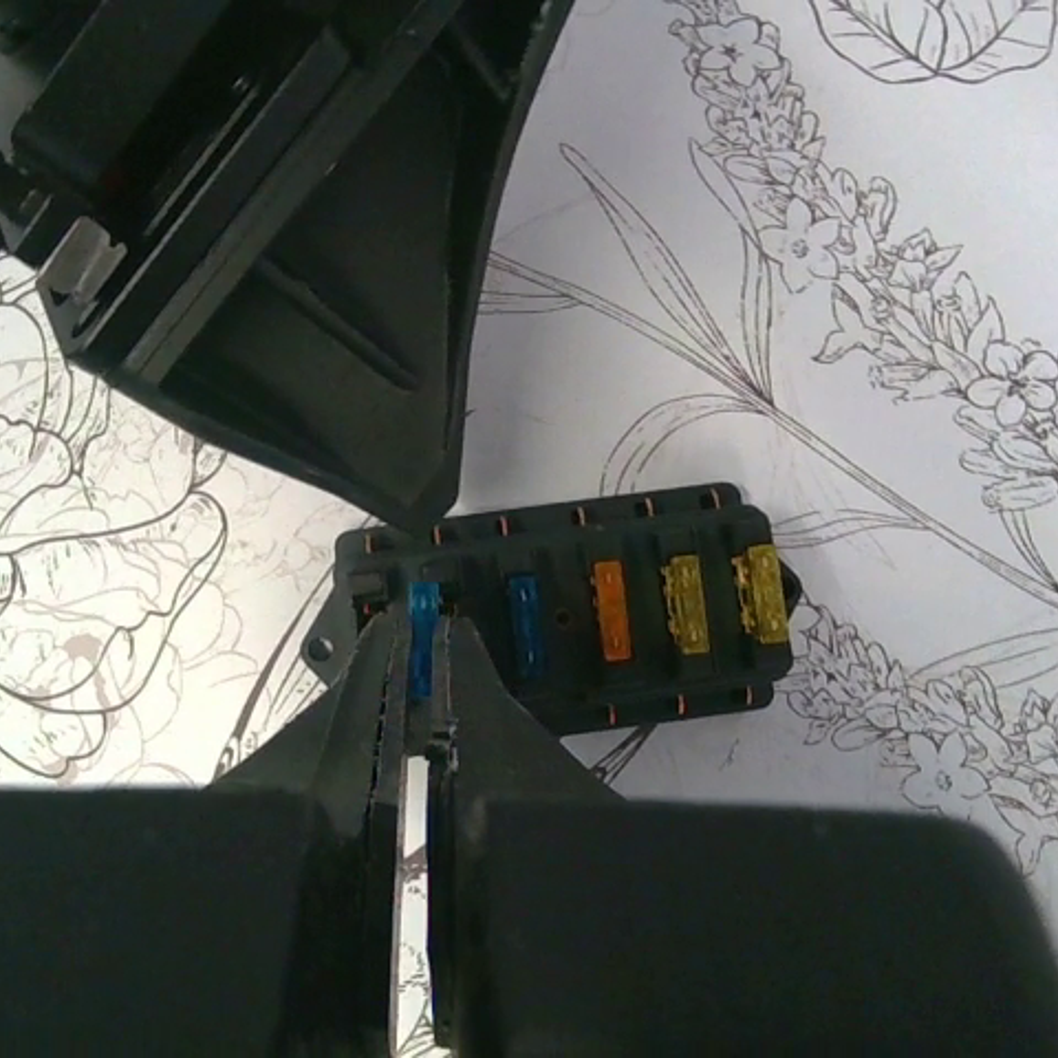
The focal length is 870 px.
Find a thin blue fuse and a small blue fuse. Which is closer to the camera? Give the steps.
Thin blue fuse: at (426, 596), depth: about 15.1 cm
Small blue fuse: at (523, 589), depth: about 17.8 cm
Depths: 15.1 < 17.8
Closer to the camera: thin blue fuse
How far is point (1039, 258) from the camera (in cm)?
21.3
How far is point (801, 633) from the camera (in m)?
0.20
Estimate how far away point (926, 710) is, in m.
0.20
